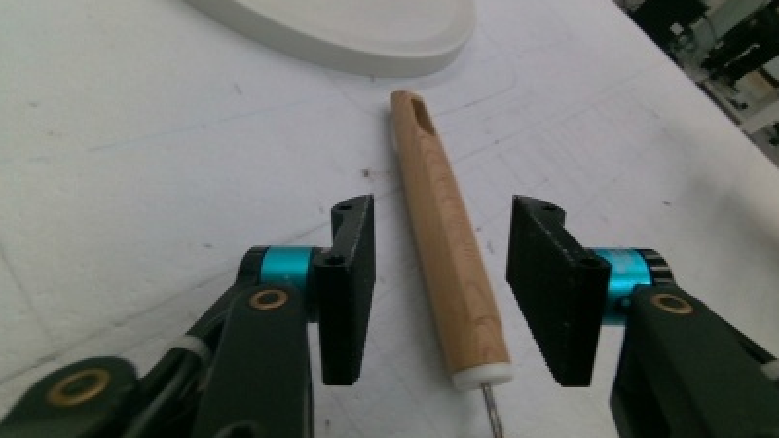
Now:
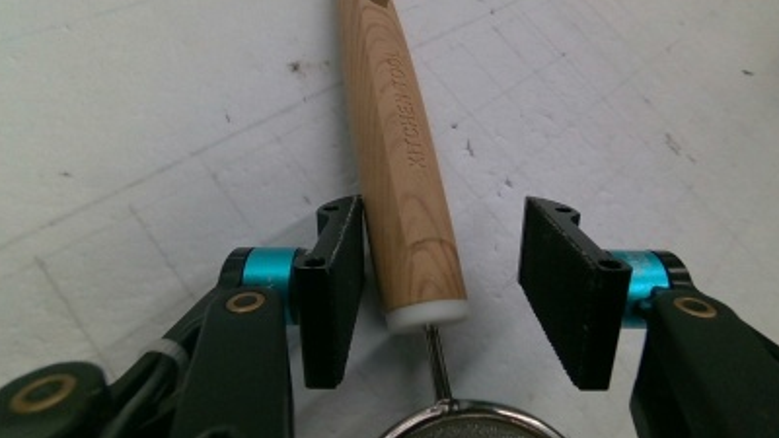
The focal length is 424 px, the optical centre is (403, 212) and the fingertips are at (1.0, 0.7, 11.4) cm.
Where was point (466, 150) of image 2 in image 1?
[487, 249]
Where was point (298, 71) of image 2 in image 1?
[368, 176]
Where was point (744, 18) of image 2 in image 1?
[659, 162]
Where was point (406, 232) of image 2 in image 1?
[471, 311]
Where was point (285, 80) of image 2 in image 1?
[360, 183]
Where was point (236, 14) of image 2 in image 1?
[322, 128]
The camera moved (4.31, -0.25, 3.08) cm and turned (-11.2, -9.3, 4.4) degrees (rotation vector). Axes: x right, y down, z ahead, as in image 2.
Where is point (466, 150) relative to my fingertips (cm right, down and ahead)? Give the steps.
Match in image 1: (487, 249)
Lens distortion: small
Without the rotation = (487, 249) rotated by (11.2, 9.3, -4.4) degrees = (562, 156)
Parallax in x = 562 - 466 = 96 px
Pixels from centre = 562 - 403 = 159 px
Depth = (focal length · move right - pixels from centre · move ahead) / parallax = (424 · 4.31 - 159 · 3.08) / 96 = (1827.44 - 489.72) / 96 = 1337.72 / 96 = 13.9 cm
Right of the camera = (x - centre x) · depth / focal length = (466 - 403) · 13.9 / 424 = 2.1 cm
Down from the camera = (y - centre y) · depth / focal length = (150 - 212) · 13.9 / 424 = -2.0 cm
From the fingertips = (right, down, depth) - fingertips = (2.1, -2.0, 13.9) - (1.0, 0.7, 11.4) = (1.1, -2.7, 2.5) cm
Between the fingers? no
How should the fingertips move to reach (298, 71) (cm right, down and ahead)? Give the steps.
Match in image 1: (368, 176)
Lens distortion: small
Without the rotation = (368, 176) rotated by (11.2, 9.3, -4.4) degrees = (431, 90)
Parallax in x = 431 - 298 = 133 px
Pixels from centre = 431 - 403 = 28 px
Depth = (focal length · move right - pixels from centre · move ahead) / parallax = (424 · 4.31 - 28 · 3.08) / 133 = (1827.44 - 86.24) / 133 = 1741.2 / 133 = 13.1 cm
Right of the camera = (x - centre x) · depth / focal length = (298 - 403) · 13.1 / 424 = -3.2 cm
Down from the camera = (y - centre y) · depth / focal length = (71 - 212) · 13.1 / 424 = -4.4 cm
From the fingertips = (right, down, depth) - fingertips = (-3.2, -4.4, 13.1) - (1.0, 0.7, 11.4) = (-4.2, -5.1, 1.7) cm
Between the fingers? no
